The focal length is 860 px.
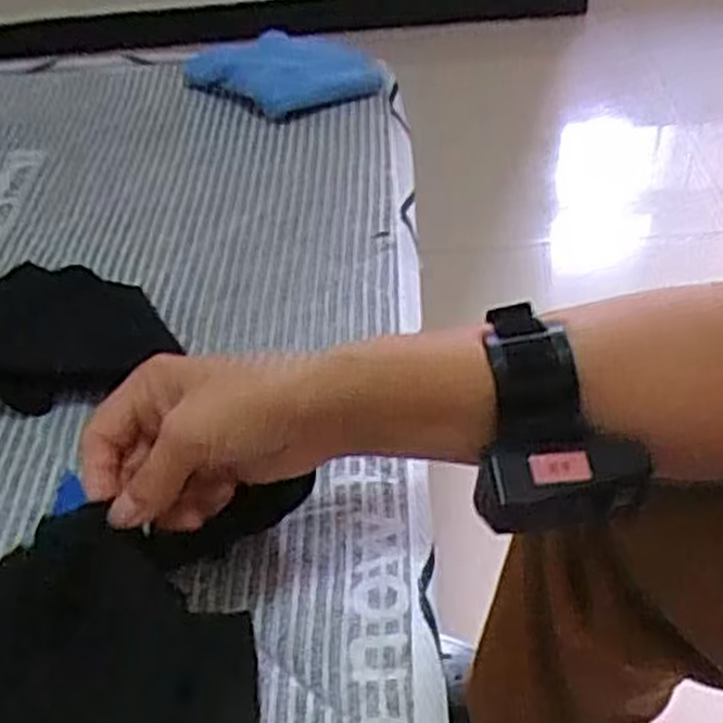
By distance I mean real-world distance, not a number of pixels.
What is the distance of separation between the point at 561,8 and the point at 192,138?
64.74 inches

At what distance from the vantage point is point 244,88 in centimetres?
75.7

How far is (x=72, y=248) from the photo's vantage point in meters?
0.637

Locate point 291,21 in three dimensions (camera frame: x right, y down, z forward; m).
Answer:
(-0.175, -0.852, 2.175)

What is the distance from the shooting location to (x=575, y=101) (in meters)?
2.549

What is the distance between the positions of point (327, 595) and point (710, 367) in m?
0.201

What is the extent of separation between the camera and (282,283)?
0.576 m

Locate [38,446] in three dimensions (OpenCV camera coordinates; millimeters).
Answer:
(-185, 49, 493)

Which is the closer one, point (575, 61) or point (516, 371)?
point (516, 371)

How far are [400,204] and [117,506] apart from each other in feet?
1.188

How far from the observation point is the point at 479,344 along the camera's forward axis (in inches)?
14.79

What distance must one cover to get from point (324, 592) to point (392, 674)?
51mm

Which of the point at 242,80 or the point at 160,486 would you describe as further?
the point at 242,80

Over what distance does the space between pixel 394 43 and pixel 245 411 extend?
73.13 inches

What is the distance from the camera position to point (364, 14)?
7.301 feet

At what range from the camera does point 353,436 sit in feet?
1.235

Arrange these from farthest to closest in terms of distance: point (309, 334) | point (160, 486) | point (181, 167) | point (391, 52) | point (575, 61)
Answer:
1. point (575, 61)
2. point (391, 52)
3. point (181, 167)
4. point (309, 334)
5. point (160, 486)

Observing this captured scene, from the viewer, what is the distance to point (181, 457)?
0.351 meters

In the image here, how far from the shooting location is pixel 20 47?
2.136 m

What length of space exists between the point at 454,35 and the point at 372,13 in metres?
0.308

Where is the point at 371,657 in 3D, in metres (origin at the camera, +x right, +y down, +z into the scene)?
(0.005, 0.132, 0.384)

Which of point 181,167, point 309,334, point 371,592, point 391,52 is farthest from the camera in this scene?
point 391,52

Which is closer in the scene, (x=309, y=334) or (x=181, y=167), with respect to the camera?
(x=309, y=334)
